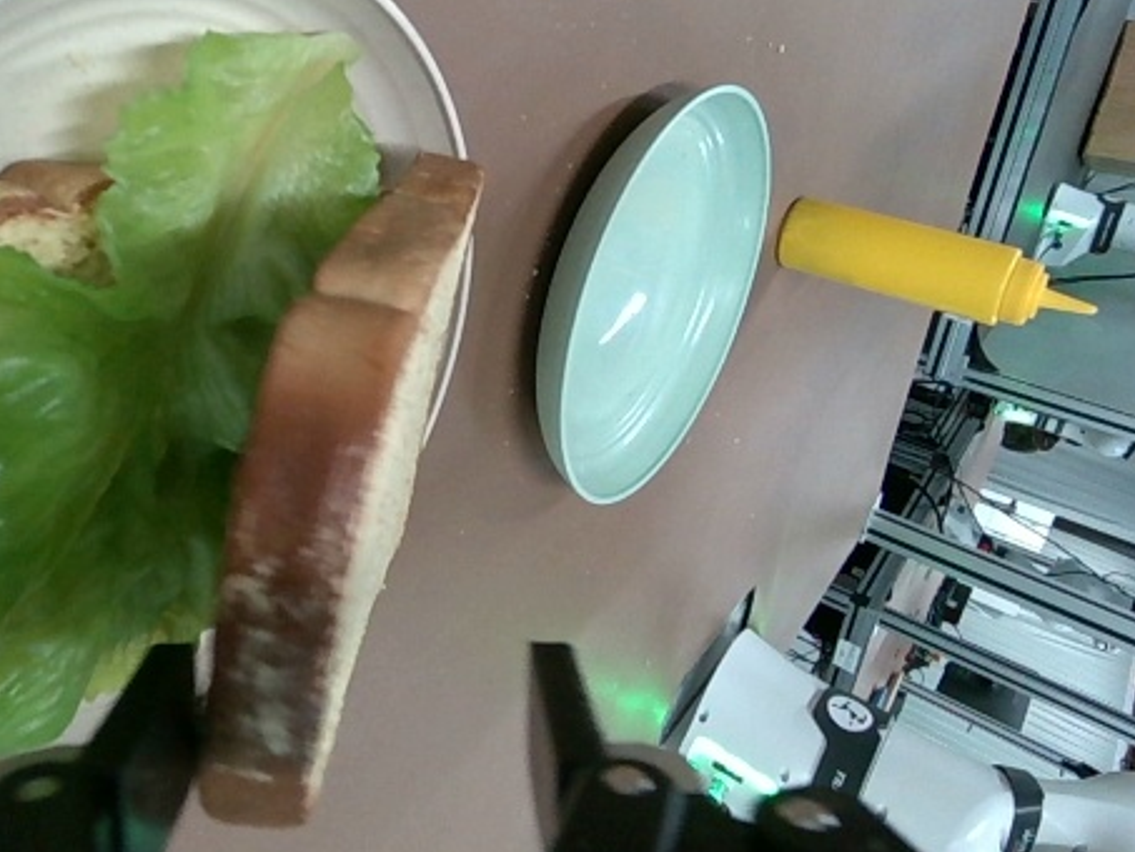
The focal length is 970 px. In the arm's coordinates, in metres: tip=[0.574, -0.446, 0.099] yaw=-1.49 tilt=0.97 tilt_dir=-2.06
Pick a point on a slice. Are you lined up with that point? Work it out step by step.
Slice: pixel (357, 349)
Going straight down, the gripper lands at: (110, 515)
Offset right in the picture ≈ 0.005 m
Offset up in the picture ≈ 0.066 m
Picture right, in the arm's axes = (cos(yaw), sin(yaw)) = (cos(-1.49), sin(-1.49)) = (0.081, -0.997)
Picture up, in the arm's axes = (-sin(yaw), cos(yaw)) = (0.997, 0.081)
Move = offset right · picture right + offset up · picture up = 0.005 · (0.081, -0.997) + 0.066 · (0.997, 0.081) = (0.066, 0.000) m
Goal = tip + move = (0.574, -0.446) + (0.066, 0.000) = (0.640, -0.446) m
Distance to move = √(0.066² + 0.000²) = 0.066 m
Lined up (within 0.02 m)? 0.066 ≥ 0.02, so no
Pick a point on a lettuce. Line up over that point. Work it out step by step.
Lettuce: pixel (91, 437)
Going straight down, the gripper lands at: (110, 515)
Offset right in the picture ≈ 0.000 m
Offset up in the picture ≈ 0.021 m
Picture right, in the arm's axes = (cos(yaw), sin(yaw)) = (cos(-1.49), sin(-1.49)) = (0.081, -0.997)
Picture up, in the arm's axes = (-sin(yaw), cos(yaw)) = (0.997, 0.081)
Move = offset right · picture right + offset up · picture up = 0.000 · (0.081, -0.997) + 0.021 · (0.997, 0.081) = (0.021, 0.002) m
Goal = tip + move = (0.574, -0.446) + (0.021, 0.002) = (0.595, -0.444) m
Distance to move = √(0.021² + 0.002²) = 0.021 m
Lined up before moving (within 0.02 m)? 0.021 ≥ 0.02, so no
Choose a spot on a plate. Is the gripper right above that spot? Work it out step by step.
Plate: pixel (657, 261)
Going straight down, the gripper lands at: (110, 515)
Offset right in the picture ≈ 0.320 m
Offset up in the picture ≈ -0.086 m (measured in the arm's xy plane; from this camera angle, the point appears above the landing spot)
Picture right, in the arm's axes = (cos(yaw), sin(yaw)) = (cos(-1.49), sin(-1.49)) = (0.081, -0.997)
Picture up, in the arm's axes = (-sin(yaw), cos(yaw)) = (0.997, 0.081)
Move = offset right · picture right + offset up · picture up = 0.320 · (0.081, -0.997) + (-0.086) · (0.997, 0.081) = (-0.060, -0.326) m
Goal = tip + move = (0.574, -0.446) + (-0.060, -0.326) = (0.514, -0.772) m
Distance to move = √((-0.060)² + (-0.326)²) = 0.331 m
Lined up (within 0.02 m)? 0.331 ≥ 0.02, so no
